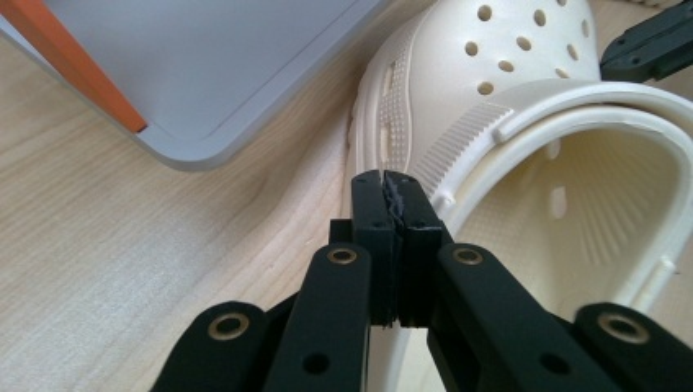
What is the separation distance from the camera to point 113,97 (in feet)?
0.464

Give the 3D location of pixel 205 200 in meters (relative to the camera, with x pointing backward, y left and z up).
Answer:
(-0.159, 0.064, -0.002)

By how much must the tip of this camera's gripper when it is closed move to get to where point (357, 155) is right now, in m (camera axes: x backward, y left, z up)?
(-0.047, 0.005, 0.020)

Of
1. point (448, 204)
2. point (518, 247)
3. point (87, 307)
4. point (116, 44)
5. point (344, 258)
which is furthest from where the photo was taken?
point (518, 247)

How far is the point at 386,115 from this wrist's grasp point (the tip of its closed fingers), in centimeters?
4.9

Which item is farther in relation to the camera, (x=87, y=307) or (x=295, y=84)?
(x=295, y=84)

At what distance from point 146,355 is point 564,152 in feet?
0.659

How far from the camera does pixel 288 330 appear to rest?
56mm

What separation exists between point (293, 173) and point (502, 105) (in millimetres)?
101

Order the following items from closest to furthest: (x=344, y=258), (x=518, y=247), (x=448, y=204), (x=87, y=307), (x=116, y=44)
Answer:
1. (x=344, y=258)
2. (x=448, y=204)
3. (x=87, y=307)
4. (x=116, y=44)
5. (x=518, y=247)

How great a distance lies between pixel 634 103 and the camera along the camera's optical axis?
103mm

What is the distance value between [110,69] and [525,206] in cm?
21.3

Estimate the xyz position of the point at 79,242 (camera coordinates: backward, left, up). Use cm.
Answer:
(-14.2, 10.8, -1.9)

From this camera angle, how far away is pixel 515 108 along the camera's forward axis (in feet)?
0.321

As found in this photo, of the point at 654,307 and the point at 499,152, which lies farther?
the point at 654,307

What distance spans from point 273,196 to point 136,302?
7.0 centimetres

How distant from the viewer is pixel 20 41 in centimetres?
15.3

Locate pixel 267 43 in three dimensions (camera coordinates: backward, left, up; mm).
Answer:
(-186, 42, 80)

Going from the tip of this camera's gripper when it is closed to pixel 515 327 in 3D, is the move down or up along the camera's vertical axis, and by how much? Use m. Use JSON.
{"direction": "down", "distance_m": 0.019}

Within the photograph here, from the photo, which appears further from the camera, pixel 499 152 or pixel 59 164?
pixel 59 164

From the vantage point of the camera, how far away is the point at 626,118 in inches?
4.05

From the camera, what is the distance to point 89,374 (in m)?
0.129

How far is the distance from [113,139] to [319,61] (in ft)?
0.358

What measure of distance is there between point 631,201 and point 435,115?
0.097 metres

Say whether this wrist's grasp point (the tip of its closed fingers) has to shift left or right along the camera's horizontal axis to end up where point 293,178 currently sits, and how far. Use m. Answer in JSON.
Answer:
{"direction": "left", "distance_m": 0.036}

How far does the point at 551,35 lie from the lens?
0.487 ft

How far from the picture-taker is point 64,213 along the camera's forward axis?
0.144m
